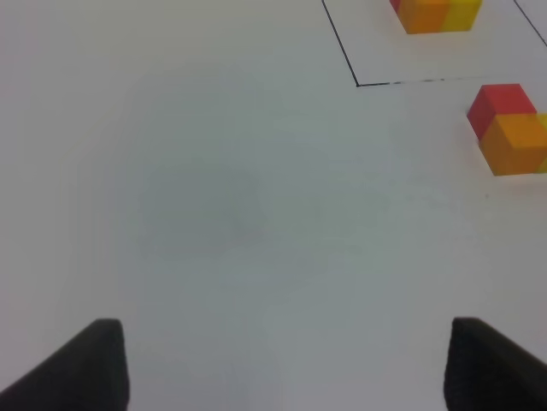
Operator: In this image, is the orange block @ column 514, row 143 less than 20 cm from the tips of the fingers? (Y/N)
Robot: N.
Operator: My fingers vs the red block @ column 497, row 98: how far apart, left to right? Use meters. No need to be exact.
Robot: Centering the tool tip on the red block @ column 497, row 98 calls for a sideways translation of 0.20 m to the right.
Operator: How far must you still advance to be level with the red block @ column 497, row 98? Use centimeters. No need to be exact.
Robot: Along the gripper's pointing direction, the red block @ column 497, row 98 lies ahead of the fingertips by 38 cm.
